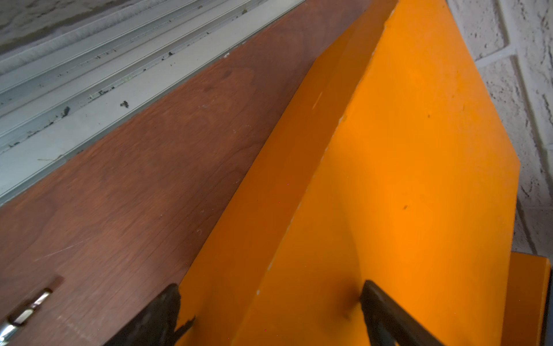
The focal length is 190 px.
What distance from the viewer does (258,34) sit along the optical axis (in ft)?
0.72

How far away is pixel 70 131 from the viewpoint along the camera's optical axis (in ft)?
0.48

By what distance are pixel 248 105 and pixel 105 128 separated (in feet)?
0.41

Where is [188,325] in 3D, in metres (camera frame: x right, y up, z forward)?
(-0.041, -0.067, 0.094)

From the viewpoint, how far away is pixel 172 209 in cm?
16.9

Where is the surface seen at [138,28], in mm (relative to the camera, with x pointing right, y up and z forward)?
(-122, 128, 177)

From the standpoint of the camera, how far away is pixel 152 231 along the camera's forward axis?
161 mm

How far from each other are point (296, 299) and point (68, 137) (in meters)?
0.19

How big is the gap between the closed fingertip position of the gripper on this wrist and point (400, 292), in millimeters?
71

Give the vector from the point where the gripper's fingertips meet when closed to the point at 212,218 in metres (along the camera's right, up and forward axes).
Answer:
(-0.056, 0.015, 0.086)

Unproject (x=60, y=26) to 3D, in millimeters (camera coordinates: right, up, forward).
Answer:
(-162, 109, 148)

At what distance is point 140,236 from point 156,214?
1.9 cm

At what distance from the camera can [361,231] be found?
94 mm

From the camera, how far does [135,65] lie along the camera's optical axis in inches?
6.74

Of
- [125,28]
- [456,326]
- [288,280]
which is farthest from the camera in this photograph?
[125,28]

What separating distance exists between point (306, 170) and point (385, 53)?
81 mm

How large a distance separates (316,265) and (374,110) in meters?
0.08

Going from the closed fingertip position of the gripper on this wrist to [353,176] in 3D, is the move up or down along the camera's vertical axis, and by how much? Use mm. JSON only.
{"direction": "up", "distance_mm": 51}

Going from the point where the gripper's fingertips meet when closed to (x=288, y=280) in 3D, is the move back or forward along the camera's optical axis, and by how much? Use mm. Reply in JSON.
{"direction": "back", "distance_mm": 21}

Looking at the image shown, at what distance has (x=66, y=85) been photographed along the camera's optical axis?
151 mm

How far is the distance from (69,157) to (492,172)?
35.5cm

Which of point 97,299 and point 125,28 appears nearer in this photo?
point 97,299

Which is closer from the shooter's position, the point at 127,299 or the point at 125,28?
the point at 127,299

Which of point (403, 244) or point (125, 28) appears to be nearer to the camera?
point (403, 244)

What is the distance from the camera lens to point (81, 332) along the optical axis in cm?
13.7

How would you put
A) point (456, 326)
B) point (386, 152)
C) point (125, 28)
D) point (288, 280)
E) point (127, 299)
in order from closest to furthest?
point (288, 280) → point (386, 152) → point (456, 326) → point (127, 299) → point (125, 28)

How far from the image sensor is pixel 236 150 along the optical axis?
0.20m
